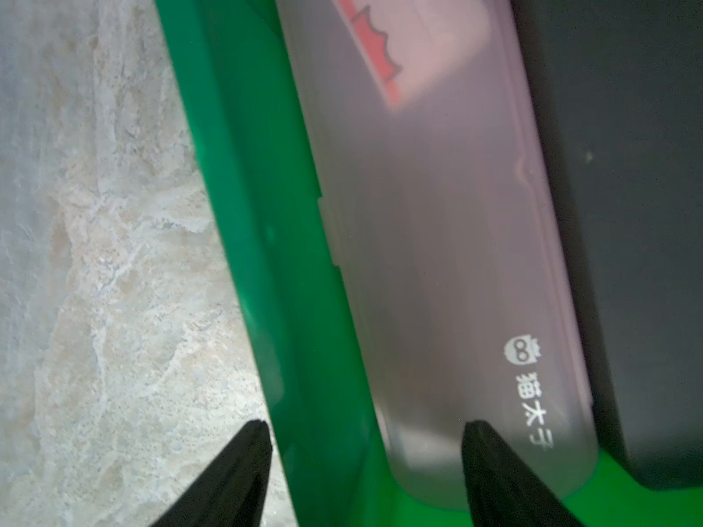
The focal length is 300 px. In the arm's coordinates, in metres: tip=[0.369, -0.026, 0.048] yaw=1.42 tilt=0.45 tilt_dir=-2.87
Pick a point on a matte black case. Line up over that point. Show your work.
Matte black case: at (662, 83)
Where the gripper would land: (384, 379)
Gap right in the image: about 0.083 m
Gap up in the image: about 0.098 m
Image right, in the arm's axes = (cos(yaw), sin(yaw)) = (cos(1.42), sin(1.42)) = (0.150, 0.989)
Image up, in the arm's axes = (-sin(yaw), cos(yaw)) = (-0.989, 0.150)
Move = gap right * image right + gap up * image up = 0.083 * (0.150, 0.989) + 0.098 * (-0.989, 0.150) = (-0.084, 0.097) m
Target = tip + move = (0.369, -0.026) + (-0.084, 0.097) = (0.285, 0.071) m
Distance to move = sqrt((-0.084)^2 + 0.097^2) = 0.128 m
Lined up to begin with (within 0.02 m)? 0.128 >= 0.02, so no
